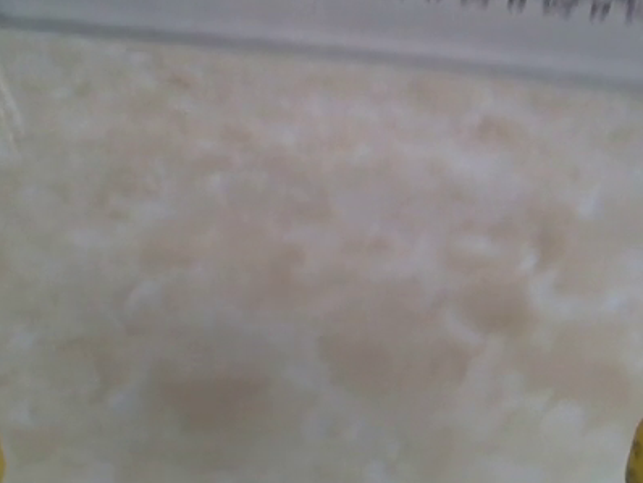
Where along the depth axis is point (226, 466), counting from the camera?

0.265 m

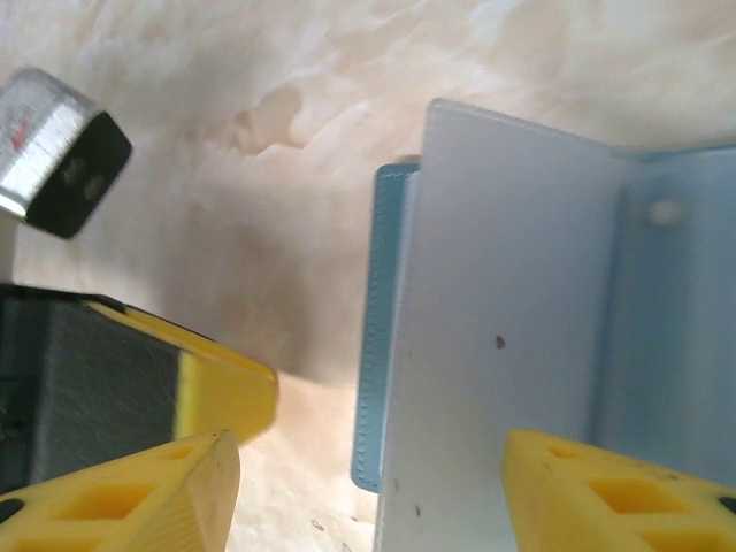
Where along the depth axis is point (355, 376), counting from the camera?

0.158 m

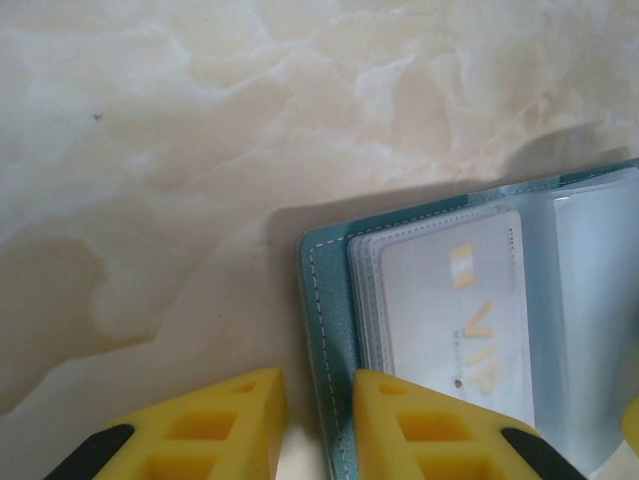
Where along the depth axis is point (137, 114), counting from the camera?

0.076 m

